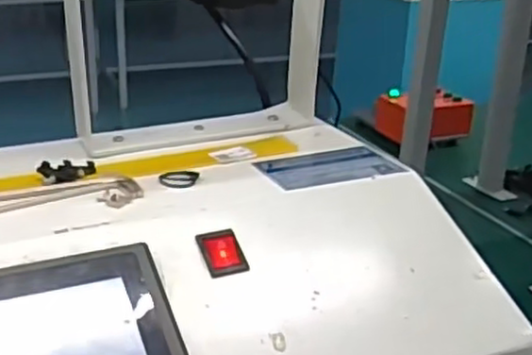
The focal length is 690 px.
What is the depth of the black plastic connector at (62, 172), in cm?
49.7
